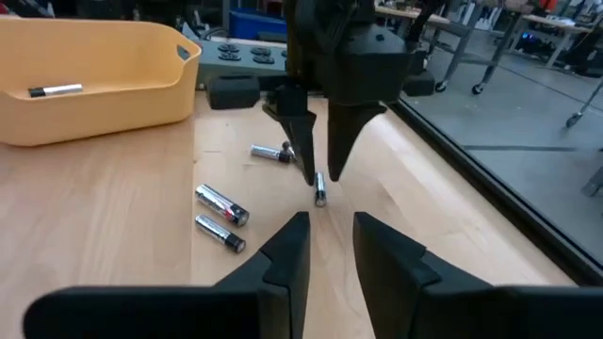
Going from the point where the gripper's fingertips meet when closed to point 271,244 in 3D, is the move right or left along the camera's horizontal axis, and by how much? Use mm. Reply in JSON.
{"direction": "left", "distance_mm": 18}

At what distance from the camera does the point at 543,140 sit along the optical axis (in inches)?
106.76

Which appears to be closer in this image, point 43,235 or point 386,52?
point 386,52

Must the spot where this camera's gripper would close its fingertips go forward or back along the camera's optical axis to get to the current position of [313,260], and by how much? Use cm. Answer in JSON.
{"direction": "forward", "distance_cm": 11.8}

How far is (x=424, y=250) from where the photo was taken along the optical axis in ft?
0.24

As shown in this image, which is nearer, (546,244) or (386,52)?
(386,52)

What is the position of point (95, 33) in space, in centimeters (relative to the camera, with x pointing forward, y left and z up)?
(35.5, 24.2, 16.1)

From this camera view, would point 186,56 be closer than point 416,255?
No

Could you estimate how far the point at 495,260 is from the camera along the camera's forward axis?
0.26 metres

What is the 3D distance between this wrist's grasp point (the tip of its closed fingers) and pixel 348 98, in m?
0.10

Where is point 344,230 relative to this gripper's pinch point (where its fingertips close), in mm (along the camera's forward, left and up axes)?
(149, -25, -32)

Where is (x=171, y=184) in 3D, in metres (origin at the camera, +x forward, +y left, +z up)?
(0.269, 0.116, -0.012)

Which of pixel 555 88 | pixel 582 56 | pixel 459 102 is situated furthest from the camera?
pixel 582 56

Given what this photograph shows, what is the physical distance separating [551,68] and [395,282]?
20.390ft

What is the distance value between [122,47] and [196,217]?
27.2 centimetres

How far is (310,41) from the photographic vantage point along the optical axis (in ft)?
0.67

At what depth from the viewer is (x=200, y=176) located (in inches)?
11.20

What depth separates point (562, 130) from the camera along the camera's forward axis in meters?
3.02

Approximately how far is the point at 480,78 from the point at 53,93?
173.13 inches

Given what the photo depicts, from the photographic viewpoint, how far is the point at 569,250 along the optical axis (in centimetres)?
25.6

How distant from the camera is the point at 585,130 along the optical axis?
3.12m

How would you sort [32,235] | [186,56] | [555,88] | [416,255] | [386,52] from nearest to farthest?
[416,255]
[386,52]
[32,235]
[186,56]
[555,88]

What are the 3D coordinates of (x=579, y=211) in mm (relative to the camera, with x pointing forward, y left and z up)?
(1881, -1719, -253)

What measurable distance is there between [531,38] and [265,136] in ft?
20.02

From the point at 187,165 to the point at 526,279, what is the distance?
309 millimetres

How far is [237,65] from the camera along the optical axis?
1.402 feet

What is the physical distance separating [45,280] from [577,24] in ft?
20.42
